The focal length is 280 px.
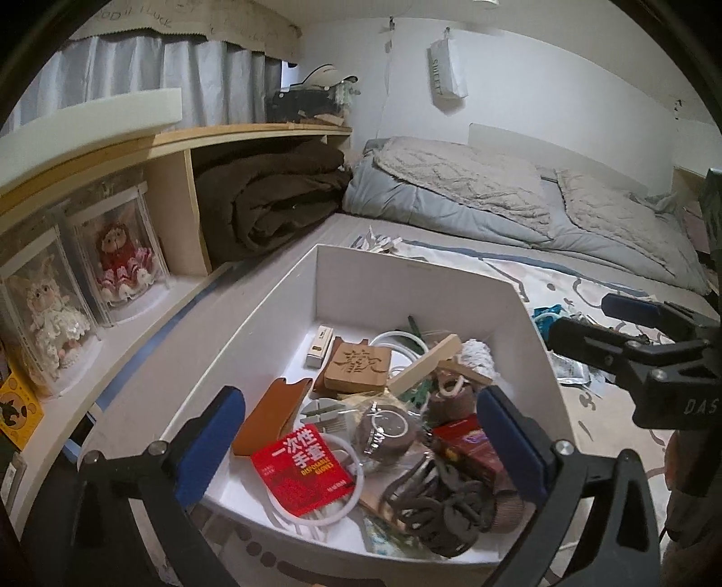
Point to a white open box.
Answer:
(420, 289)

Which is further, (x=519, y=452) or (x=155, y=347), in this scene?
(x=155, y=347)

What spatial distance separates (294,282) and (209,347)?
18.6cm

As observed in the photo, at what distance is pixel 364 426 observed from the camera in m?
0.20

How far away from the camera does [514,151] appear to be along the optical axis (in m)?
0.99

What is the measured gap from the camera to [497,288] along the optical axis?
1.054ft

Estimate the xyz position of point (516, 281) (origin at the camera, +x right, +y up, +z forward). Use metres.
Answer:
(0.356, 0.064, 0.552)

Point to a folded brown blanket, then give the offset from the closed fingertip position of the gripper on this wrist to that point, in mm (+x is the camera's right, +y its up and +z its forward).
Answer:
[271,199], offset (-168, 250, 359)

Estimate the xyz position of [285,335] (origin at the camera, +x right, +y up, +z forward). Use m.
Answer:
(-0.081, -0.028, 0.301)

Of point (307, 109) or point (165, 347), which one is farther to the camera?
point (307, 109)

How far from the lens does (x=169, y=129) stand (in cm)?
53.1

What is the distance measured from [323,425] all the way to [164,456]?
0.17 m

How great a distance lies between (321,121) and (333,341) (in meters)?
1.02

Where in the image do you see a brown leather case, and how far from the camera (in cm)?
(271, 418), 22.3 cm

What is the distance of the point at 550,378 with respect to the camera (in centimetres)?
19.2

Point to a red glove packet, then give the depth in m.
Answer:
(303, 468), 0.182 m

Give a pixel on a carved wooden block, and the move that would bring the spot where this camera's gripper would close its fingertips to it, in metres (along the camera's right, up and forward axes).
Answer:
[359,364], offset (0.001, -0.023, 0.166)

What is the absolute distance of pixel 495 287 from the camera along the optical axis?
322 mm

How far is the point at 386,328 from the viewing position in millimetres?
389

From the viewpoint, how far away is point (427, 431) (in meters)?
0.23

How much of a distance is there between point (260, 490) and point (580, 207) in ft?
4.11

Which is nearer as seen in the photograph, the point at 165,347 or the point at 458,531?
the point at 458,531
